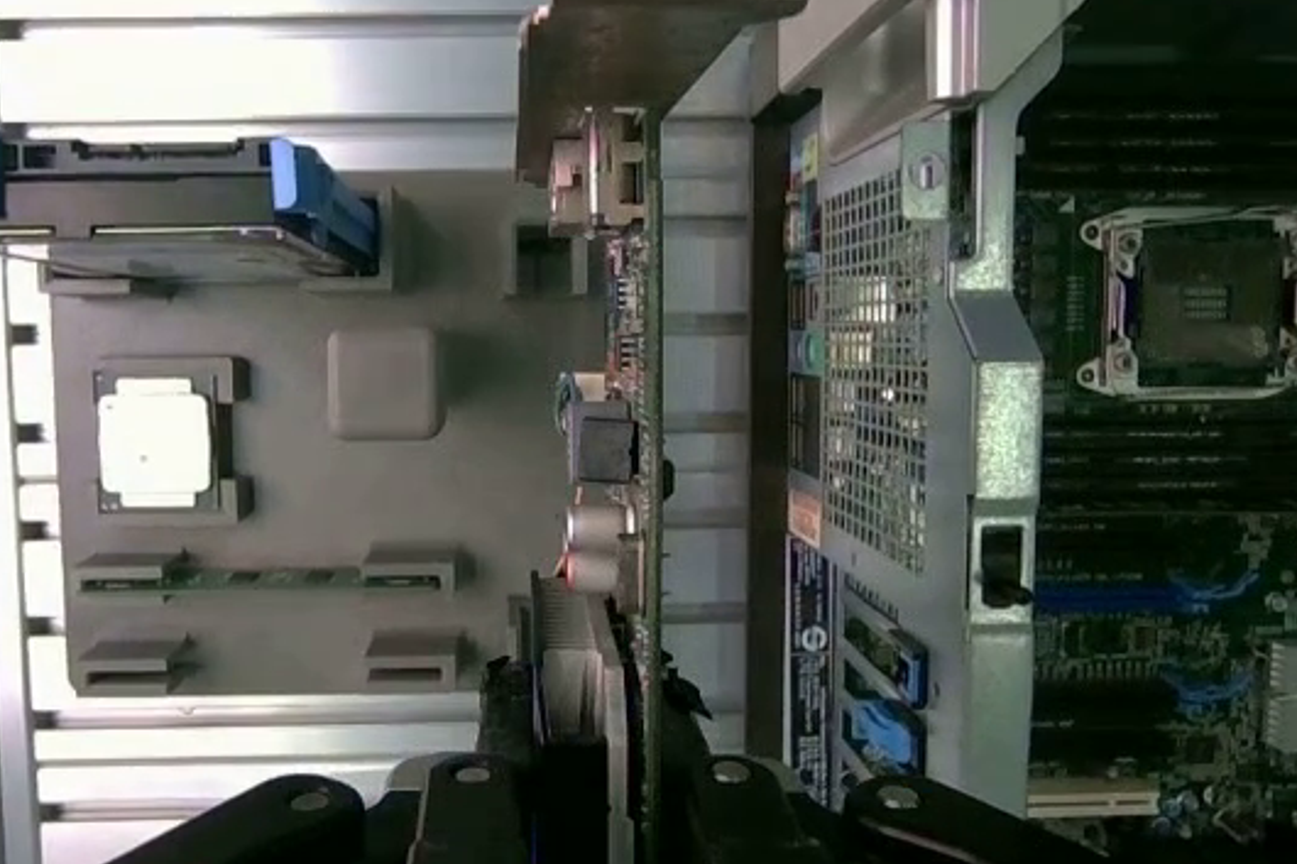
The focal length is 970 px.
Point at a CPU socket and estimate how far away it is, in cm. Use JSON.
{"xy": [1207, 299], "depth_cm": 37.3}
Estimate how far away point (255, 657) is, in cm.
38.6
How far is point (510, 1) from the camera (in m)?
0.378
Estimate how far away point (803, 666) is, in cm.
38.2
